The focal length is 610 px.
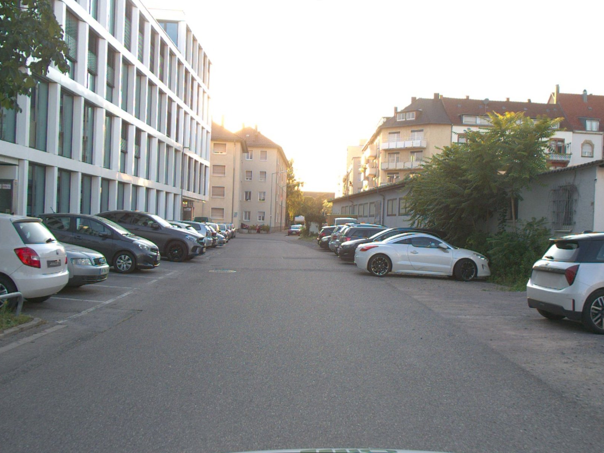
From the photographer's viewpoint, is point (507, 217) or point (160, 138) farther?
point (160, 138)

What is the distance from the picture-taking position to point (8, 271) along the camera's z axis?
9.41 meters

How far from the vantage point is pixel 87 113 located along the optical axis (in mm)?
30697

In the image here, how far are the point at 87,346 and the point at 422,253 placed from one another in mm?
12696

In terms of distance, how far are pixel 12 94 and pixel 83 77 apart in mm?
22003

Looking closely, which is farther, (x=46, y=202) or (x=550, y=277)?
(x=46, y=202)

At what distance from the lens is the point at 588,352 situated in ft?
24.5

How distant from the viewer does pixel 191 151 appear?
2160 inches

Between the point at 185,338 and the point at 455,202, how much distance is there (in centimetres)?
1492

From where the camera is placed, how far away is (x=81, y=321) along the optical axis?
9.15m

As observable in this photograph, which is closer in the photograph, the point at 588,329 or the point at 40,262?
the point at 588,329

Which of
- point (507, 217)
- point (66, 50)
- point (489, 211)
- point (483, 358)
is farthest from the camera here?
point (489, 211)

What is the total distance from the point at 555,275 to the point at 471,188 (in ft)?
39.5

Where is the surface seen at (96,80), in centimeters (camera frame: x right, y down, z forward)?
(-1057, -720, 3168)

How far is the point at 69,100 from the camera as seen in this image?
2905 centimetres

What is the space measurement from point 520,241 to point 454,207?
4.21 m

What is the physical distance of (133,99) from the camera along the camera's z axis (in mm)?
37083

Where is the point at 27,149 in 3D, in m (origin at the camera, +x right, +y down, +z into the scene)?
(-10.55, -2.84, 23.71)

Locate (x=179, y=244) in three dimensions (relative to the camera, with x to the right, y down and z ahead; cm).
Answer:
(-463, 66, 2322)

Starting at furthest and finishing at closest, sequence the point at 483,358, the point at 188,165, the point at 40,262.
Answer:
the point at 188,165 > the point at 40,262 > the point at 483,358

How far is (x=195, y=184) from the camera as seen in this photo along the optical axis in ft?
191

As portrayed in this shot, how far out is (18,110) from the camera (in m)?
8.92

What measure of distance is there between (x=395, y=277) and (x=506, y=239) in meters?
4.00
